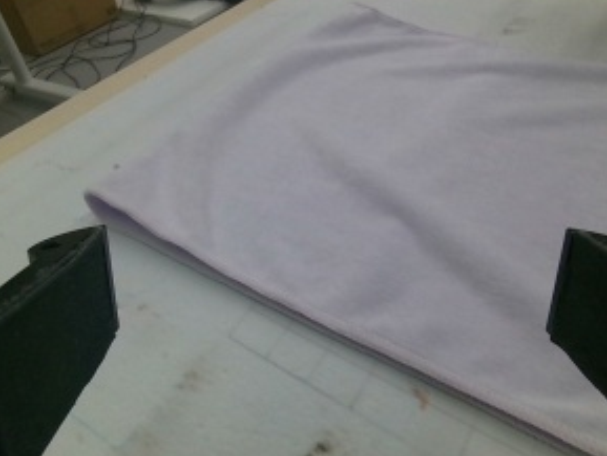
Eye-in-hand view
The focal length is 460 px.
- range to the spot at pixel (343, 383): 0.214 m.
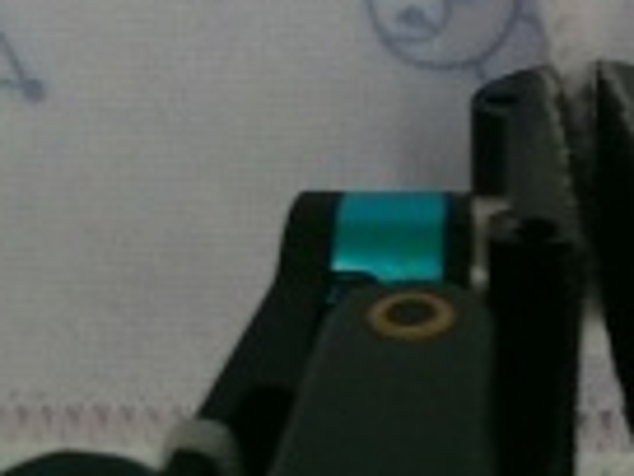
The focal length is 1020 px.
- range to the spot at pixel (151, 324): 0.116 m.
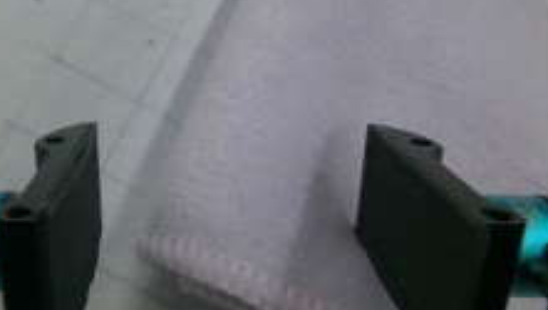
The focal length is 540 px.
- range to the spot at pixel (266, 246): 0.103 m.
